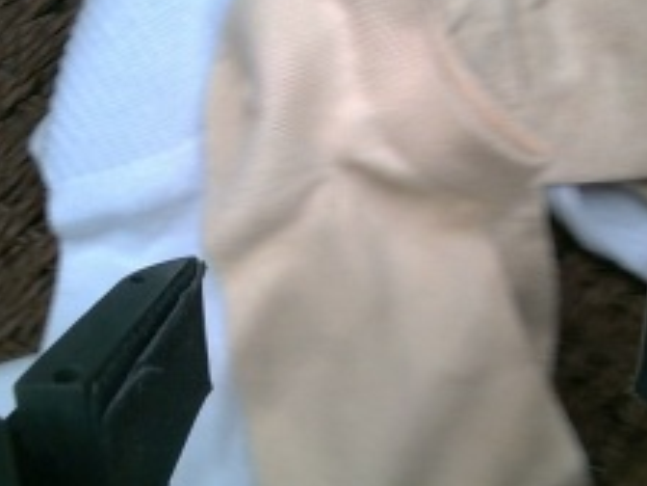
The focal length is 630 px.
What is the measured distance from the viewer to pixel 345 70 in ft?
0.496

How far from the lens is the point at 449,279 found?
0.537 feet

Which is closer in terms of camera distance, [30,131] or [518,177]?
[518,177]

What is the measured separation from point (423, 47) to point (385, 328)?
0.226 ft

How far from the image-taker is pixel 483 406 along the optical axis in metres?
0.158

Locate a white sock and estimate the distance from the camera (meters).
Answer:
(134, 125), 0.158 meters

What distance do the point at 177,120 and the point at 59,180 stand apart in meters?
0.033

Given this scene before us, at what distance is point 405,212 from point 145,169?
0.066 meters

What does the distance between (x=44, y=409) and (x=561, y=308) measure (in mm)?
149

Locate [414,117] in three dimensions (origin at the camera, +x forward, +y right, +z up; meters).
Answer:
(0.148, 0.022, 0.030)

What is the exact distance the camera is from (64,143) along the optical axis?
6.27 inches

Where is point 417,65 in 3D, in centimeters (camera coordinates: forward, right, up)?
(14.9, 2.3, 4.2)

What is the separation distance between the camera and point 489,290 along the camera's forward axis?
0.165 metres

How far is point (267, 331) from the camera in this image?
155 millimetres

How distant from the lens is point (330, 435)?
0.150 meters

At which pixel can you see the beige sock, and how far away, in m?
(402, 342), 0.157 m

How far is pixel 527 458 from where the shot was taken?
0.503 feet

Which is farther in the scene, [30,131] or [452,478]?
[30,131]
